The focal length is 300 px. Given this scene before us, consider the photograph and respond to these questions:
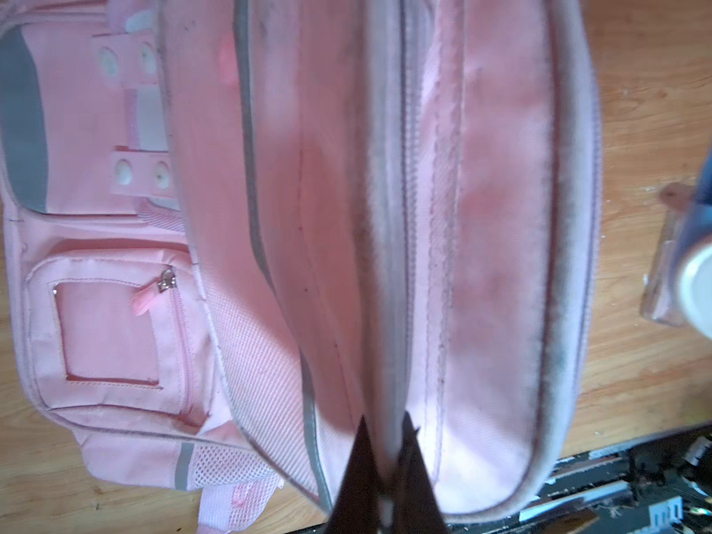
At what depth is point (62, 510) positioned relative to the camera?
12.35 inches

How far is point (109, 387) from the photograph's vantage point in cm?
24.0

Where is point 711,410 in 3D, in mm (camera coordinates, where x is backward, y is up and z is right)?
(-343, -171, 452)

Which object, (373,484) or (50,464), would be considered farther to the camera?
(50,464)

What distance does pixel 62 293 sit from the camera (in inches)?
9.08

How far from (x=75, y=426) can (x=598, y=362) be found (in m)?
0.491

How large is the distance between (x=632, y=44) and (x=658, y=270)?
0.773ft

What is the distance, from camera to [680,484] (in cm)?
34.9

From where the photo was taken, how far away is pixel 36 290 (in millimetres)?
231

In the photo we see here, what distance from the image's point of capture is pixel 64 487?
31.1 cm

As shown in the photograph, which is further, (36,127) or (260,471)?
(260,471)

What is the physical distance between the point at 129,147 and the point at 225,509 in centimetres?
29.5

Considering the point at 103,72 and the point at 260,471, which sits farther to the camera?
the point at 260,471

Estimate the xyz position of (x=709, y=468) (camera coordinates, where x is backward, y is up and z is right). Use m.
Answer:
(-0.322, -0.224, 0.419)

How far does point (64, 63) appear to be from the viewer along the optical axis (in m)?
0.206

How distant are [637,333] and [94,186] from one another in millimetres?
529

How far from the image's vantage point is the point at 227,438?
0.254 meters
